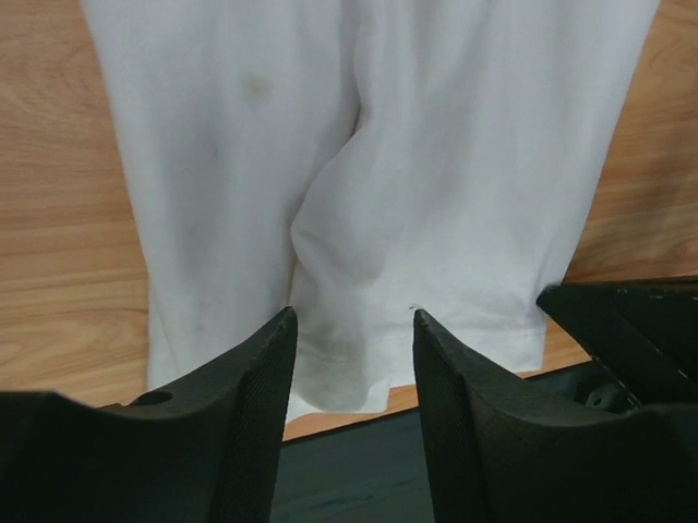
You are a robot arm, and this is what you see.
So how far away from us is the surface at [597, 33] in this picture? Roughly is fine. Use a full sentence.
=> Along the camera's viewing axis, the surface at [597, 33] is 16 centimetres out.
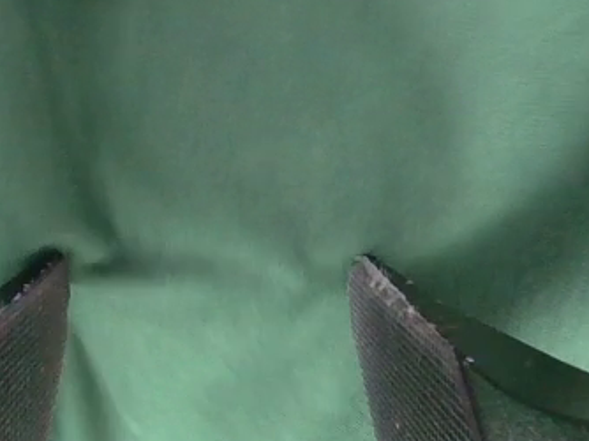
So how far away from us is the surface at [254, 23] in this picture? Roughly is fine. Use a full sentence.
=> Along the camera's viewing axis, the surface at [254, 23] is 12 centimetres out.
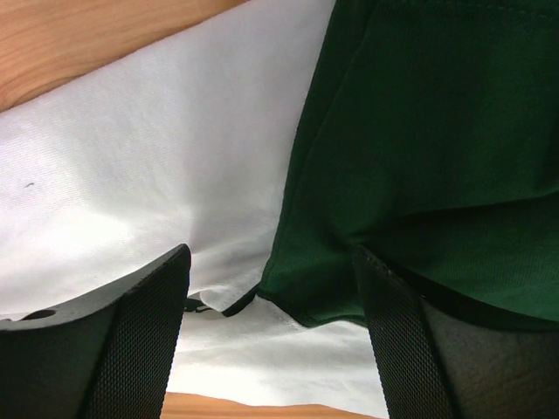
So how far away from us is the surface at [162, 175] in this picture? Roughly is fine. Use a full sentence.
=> Along the camera's viewing axis, the surface at [162, 175] is 14 centimetres out.
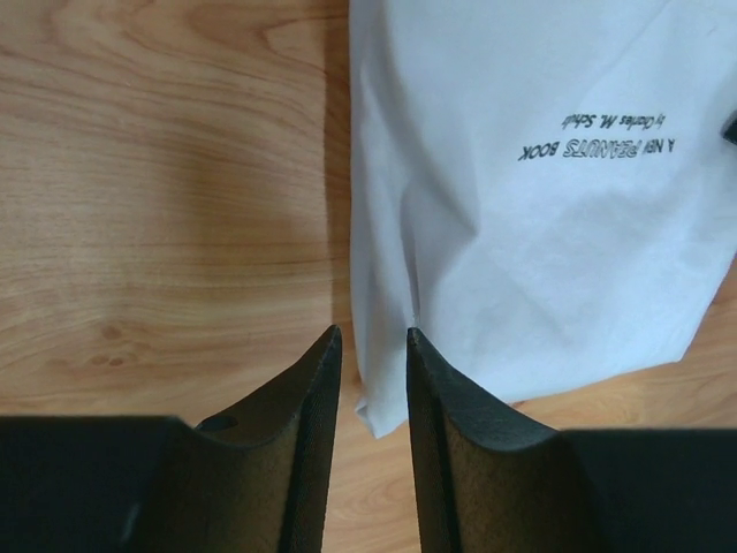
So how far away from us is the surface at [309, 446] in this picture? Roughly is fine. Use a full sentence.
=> Along the camera's viewing axis, the surface at [309, 446] is 8 centimetres out.
